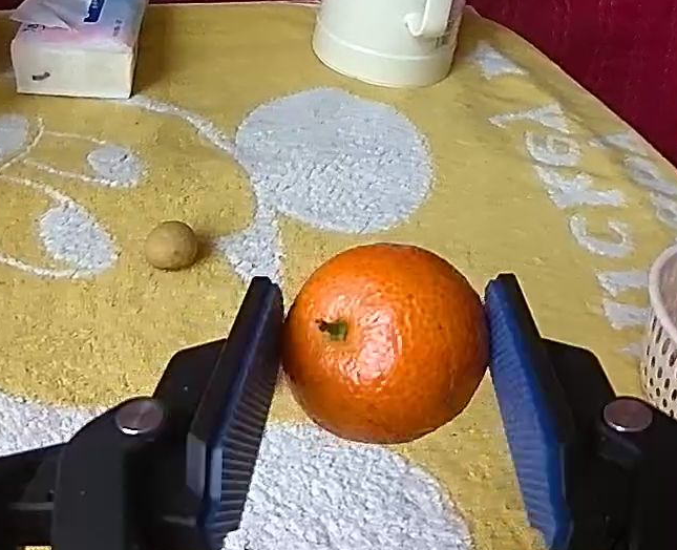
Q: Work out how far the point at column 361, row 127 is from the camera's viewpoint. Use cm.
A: 45.4 cm
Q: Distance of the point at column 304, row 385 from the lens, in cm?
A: 11.6 cm
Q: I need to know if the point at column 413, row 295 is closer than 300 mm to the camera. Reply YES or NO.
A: YES
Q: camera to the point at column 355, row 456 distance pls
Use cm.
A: 27.9 cm
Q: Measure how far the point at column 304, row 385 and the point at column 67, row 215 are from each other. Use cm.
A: 28.1 cm
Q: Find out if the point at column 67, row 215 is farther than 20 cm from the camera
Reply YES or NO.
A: YES
